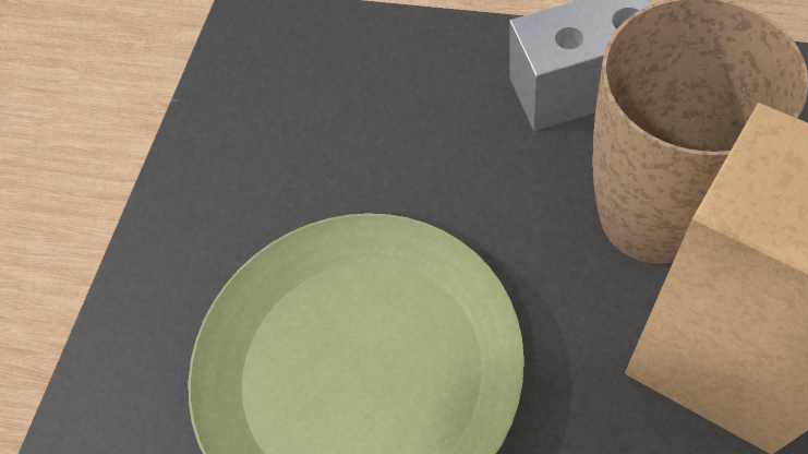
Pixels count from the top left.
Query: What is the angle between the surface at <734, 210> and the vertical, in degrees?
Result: 90°
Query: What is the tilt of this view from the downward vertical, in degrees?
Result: 30°
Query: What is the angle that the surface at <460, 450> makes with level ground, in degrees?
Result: 37°
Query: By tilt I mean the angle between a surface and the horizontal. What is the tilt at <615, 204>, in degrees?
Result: 85°
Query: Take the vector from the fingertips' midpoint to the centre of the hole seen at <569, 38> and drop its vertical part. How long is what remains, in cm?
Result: 24 centimetres
